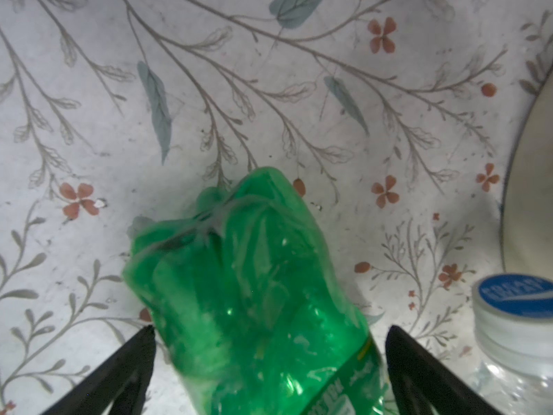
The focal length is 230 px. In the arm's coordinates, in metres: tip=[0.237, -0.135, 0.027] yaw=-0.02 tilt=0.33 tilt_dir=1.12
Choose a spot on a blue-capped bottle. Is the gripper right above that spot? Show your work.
Blue-capped bottle: at (537, 374)
Going straight down, the gripper lands at: (267, 342)
Gap right in the picture ~ 0.097 m
Gap up in the picture ~ -0.005 m
Picture right, in the arm's axes = (cos(yaw), sin(yaw)) = (cos(-0.02), sin(-0.02)) = (1.000, -0.020)
Picture up, in the arm's axes = (-sin(yaw), cos(yaw)) = (0.020, 1.000)
Move = gap right * picture right + gap up * picture up = 0.097 * (1.000, -0.020) + (-0.005) * (0.020, 1.000) = (0.097, -0.007) m
New position = tip + move = (0.237, -0.135) + (0.097, -0.007) = (0.334, -0.142) m
Distance to move = sqrt(0.097**2 + (-0.007)**2) = 0.097 m
Lined up (within 0.02 m)? 0.097 >= 0.02, so no
